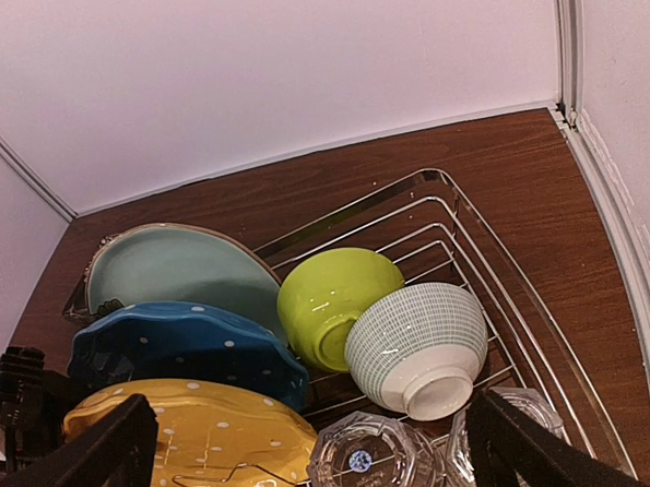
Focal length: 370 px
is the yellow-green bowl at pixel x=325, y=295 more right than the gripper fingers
Yes
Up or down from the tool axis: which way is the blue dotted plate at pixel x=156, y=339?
Down
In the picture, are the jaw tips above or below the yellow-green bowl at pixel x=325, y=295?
Below
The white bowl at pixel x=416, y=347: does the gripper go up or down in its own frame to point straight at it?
Down
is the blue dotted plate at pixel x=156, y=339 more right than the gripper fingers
No
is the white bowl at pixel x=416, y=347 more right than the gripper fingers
Yes
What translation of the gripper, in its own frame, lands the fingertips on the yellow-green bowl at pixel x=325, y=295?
0.4 inches right, 2.7 inches down, 6.3 inches forward
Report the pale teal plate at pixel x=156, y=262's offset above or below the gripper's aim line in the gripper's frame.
2.4 inches down
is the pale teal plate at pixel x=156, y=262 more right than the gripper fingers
No
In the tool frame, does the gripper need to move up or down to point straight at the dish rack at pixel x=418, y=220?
Down
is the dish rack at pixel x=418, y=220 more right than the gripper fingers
Yes
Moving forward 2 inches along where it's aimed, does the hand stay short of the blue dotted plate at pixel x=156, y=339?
Yes
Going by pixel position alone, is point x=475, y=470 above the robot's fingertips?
No
